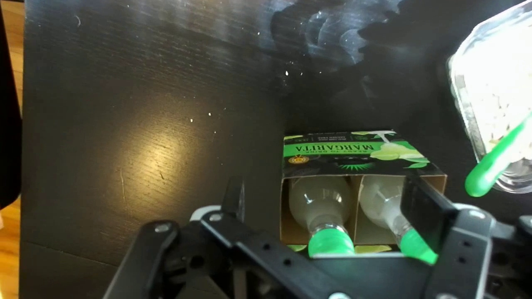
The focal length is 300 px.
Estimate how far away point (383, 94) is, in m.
0.298
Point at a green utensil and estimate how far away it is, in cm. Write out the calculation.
Pixel: (494, 162)
Edges: (493, 147), (510, 162)
Apparent size = √((510 - 493)² + (162 - 147)²) = 23 px
Physical size ≈ 1.6 cm
Depth = focal length · physical size / apparent size = 300 · 1.6 / 23 = 20.9 cm
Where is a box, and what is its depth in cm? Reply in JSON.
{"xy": [353, 163], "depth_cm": 22.6}
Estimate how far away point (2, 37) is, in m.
0.304
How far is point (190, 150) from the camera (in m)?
0.330
